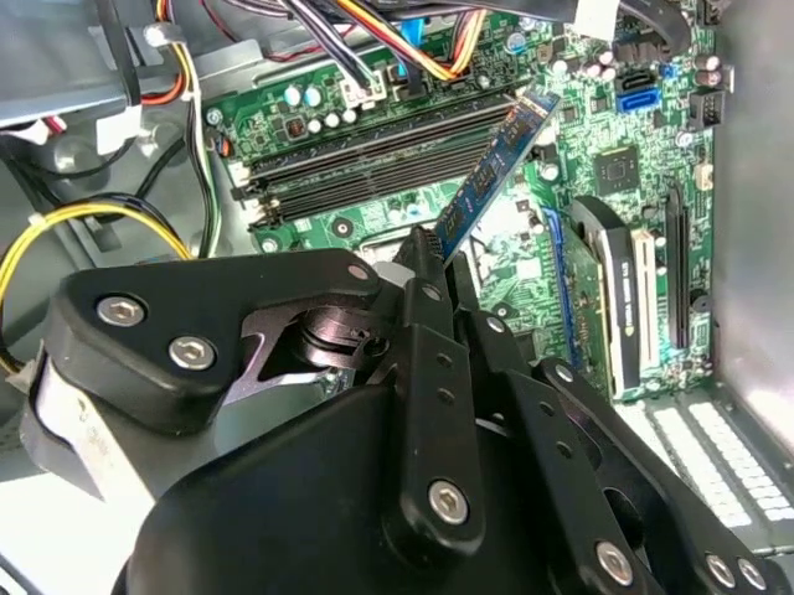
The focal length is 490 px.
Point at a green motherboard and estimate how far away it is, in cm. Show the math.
Position in the image: (310, 160)
Edge pixels: (237, 193), (710, 214)
Size in pixels = √((710 − 237)² + (214 − 193)²) = 473 px
Actual size ≈ 24.8 cm
Depth = focal length × actual size / size in pixels = 490 × 24.8 / 473 = 25.7 cm
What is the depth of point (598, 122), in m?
0.241
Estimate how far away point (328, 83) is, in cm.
23.4
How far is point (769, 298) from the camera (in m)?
0.236
